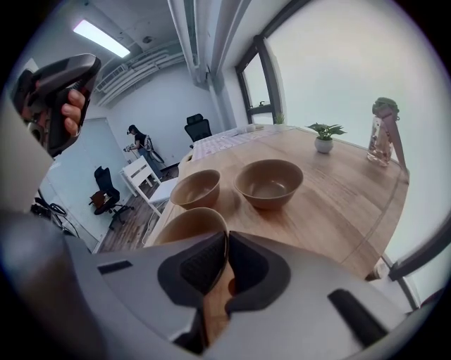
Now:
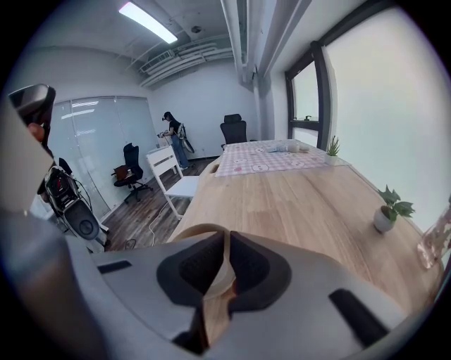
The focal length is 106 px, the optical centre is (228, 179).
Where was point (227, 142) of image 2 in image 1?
[194, 141]
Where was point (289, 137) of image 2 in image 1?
[249, 123]
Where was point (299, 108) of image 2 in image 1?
[253, 97]
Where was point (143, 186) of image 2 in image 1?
[123, 208]
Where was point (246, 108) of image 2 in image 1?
[205, 107]
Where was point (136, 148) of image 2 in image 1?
[107, 171]
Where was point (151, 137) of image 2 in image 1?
[118, 157]
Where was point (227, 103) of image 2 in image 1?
[186, 106]
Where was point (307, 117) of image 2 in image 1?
[261, 103]
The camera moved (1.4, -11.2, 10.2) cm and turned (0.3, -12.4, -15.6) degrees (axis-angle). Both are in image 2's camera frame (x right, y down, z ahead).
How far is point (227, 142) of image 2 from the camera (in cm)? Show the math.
Same point in image 1: (194, 141)
Lens distortion: small
With the camera's turn undone = (194, 141) rotated by (-0.3, 12.4, 15.6) degrees = (229, 138)
Parallax in y = 138 - 142 = -4 px, too small to triangulate
Depth by eye ~ 209.5 cm
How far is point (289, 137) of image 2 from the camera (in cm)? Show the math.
Same point in image 1: (249, 123)
Lens distortion: too large to triangulate
Depth by eye ~ 172.0 cm
